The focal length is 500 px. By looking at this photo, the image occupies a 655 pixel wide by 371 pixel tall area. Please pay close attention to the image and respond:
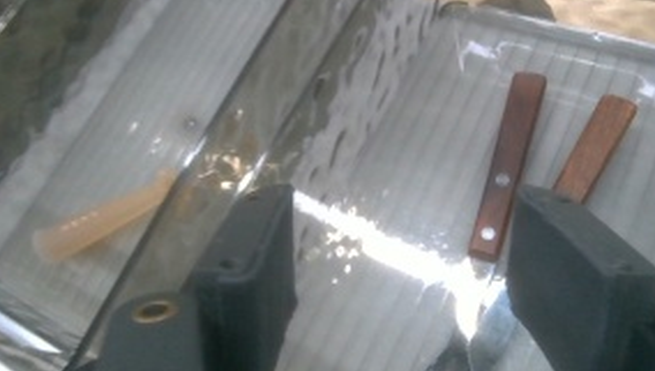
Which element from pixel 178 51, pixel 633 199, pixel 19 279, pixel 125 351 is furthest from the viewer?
pixel 178 51

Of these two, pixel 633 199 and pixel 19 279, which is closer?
pixel 633 199

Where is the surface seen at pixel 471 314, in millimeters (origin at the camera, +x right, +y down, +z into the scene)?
(63, 57, 216)

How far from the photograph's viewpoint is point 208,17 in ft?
1.10

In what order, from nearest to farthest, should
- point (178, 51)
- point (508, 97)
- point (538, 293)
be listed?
1. point (538, 293)
2. point (508, 97)
3. point (178, 51)

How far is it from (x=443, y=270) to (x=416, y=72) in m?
0.11

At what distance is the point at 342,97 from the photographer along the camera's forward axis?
0.22 m

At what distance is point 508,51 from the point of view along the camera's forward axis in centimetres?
26.5

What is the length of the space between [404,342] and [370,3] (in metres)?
0.15

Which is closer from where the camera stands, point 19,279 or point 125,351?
point 125,351

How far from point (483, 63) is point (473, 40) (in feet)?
0.05

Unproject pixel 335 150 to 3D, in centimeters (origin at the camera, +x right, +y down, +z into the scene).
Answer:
(0.4, -1.6, 23.2)

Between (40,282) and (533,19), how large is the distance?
308mm

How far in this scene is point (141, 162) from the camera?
0.981 feet

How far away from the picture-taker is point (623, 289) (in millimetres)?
67

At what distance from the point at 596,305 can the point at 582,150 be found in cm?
17.6

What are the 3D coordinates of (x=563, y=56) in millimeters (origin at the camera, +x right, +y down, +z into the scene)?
(124, -68, 255)

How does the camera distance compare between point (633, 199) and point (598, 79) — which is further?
point (598, 79)

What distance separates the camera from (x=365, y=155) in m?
0.26

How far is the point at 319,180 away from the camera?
22.9cm

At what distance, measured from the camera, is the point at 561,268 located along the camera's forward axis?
7.9cm

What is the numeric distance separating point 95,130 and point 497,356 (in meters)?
0.27

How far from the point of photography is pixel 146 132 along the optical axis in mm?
308
